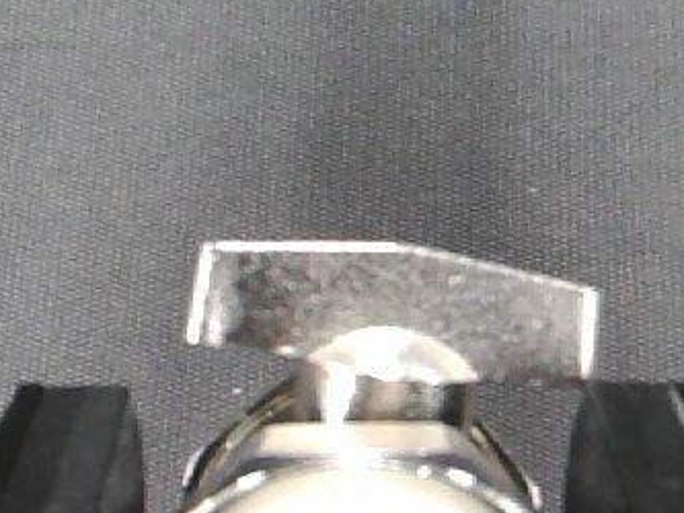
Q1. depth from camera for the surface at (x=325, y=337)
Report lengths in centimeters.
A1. 11.0 centimeters from the camera.

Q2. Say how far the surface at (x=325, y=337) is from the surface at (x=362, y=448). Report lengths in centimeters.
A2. Close to 1.4 centimeters.

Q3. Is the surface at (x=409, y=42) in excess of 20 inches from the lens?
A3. Nope

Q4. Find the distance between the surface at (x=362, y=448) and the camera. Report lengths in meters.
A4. Maybe 0.101 meters.

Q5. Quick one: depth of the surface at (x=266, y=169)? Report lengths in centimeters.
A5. It's 28.8 centimeters away.

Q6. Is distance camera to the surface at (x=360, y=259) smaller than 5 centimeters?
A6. Nope

